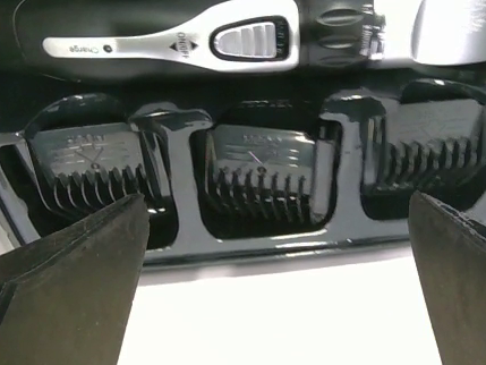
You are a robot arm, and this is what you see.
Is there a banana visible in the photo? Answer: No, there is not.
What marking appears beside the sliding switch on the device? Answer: The marking "ON/OFF" is printed beside the switch.
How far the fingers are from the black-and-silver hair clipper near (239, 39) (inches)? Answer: 2.1 in.
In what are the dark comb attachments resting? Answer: In a black tray.
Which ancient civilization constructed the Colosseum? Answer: The Colosseum was constructed by the ancient Romans.
